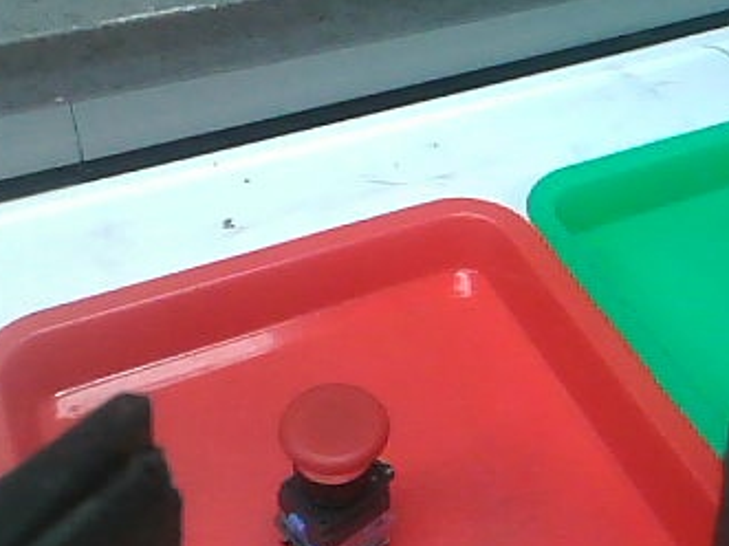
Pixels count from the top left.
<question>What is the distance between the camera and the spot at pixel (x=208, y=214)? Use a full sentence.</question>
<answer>Seen from the camera, the spot at pixel (x=208, y=214) lies at a depth of 57 centimeters.</answer>
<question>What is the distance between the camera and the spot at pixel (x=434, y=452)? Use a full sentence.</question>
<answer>Seen from the camera, the spot at pixel (x=434, y=452) lies at a depth of 46 centimeters.</answer>
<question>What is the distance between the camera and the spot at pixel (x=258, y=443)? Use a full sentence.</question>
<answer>Seen from the camera, the spot at pixel (x=258, y=443) lies at a depth of 47 centimeters.</answer>
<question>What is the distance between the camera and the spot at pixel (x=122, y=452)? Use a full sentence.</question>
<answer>Seen from the camera, the spot at pixel (x=122, y=452) lies at a depth of 10 centimeters.</answer>
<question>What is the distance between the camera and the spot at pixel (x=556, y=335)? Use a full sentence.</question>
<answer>Seen from the camera, the spot at pixel (x=556, y=335) lies at a depth of 49 centimeters.</answer>
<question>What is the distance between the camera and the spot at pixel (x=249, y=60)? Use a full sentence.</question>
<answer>Seen from the camera, the spot at pixel (x=249, y=60) lies at a depth of 58 centimeters.</answer>
